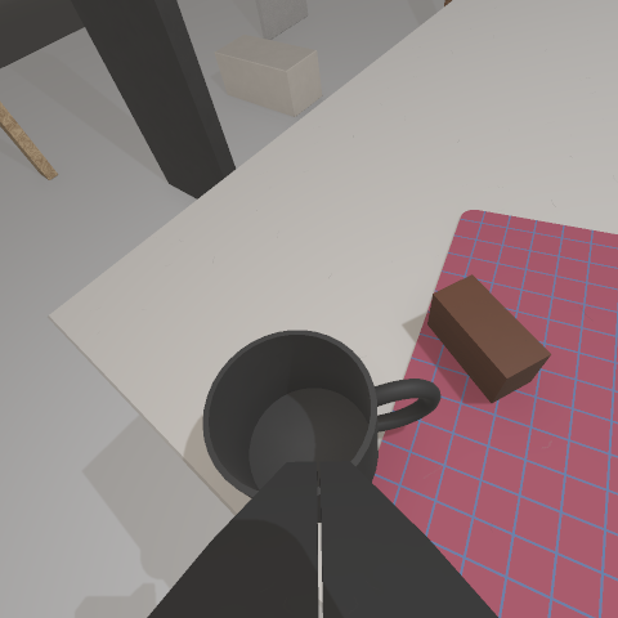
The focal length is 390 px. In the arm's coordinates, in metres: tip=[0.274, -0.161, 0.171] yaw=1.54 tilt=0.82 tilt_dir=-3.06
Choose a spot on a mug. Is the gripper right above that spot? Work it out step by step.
Mug: at (301, 408)
Where the gripper would land if it went straight down: (352, 532)
Gap right in the picture ≈ -0.028 m
Gap up in the picture ≈ 0.073 m
Picture right, in the arm's axes = (cos(yaw), sin(yaw)) = (cos(1.54), sin(1.54)) = (0.031, 1.000)
Picture up, in the arm's axes = (-sin(yaw), cos(yaw)) = (-1.000, 0.031)
Move = gap right × picture right + gap up × picture up = -0.028 × (0.031, 1.000) + 0.073 × (-1.000, 0.031) = (-0.074, -0.026) m
Target = tip + move = (0.274, -0.161) + (-0.074, -0.026) = (0.200, -0.187) m
Length of the move = √((-0.074)² + (-0.026)²) = 0.078 m
Lined up (within 0.02 m)? 0.078 ≥ 0.02, so no
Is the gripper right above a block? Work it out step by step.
Block: at (486, 339)
Where the gripper would land if it went straight down: (352, 532)
Gap right in the picture ≈ 0.089 m
Gap up in the picture ≈ 0.096 m
Picture right, in the arm's axes = (cos(yaw), sin(yaw)) = (cos(1.54), sin(1.54)) = (0.031, 1.000)
Picture up, in the arm's axes = (-sin(yaw), cos(yaw)) = (-1.000, 0.031)
Move = gap right × picture right + gap up × picture up = 0.089 × (0.031, 1.000) + 0.096 × (-1.000, 0.031) = (-0.093, 0.092) m
Target = tip + move = (0.274, -0.161) + (-0.093, 0.092) = (0.181, -0.069) m
Length of the move = √((-0.093)² + 0.092²) = 0.131 m
Lined up (within 0.02 m)? 0.131 ≥ 0.02, so no
